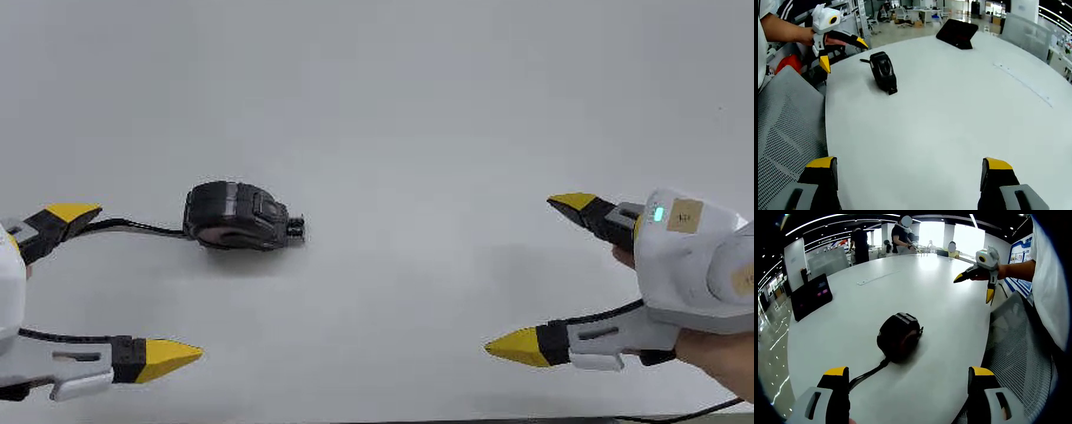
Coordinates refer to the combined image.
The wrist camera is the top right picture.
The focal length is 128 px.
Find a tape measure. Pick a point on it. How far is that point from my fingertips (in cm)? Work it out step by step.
Where the fingertips would meet: at (913, 153), depth ≈ 12.5 cm
Tape measure: at (883, 70), depth ≈ 30.4 cm
Ahead = object depth − fingertip depth = 30.4 − 12.5 = 17.9 cm
Right of the fingertips ≈ -6.8 cm
Down from the fingertips ≈ -12.1 cm
Straight-line distance = √(ahead² + right² + down²) = √(17.9² + (-6.8)² + (-12.1)²) = 22.7 cm
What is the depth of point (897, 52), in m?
0.527
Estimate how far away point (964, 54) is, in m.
0.459
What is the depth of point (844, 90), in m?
0.349
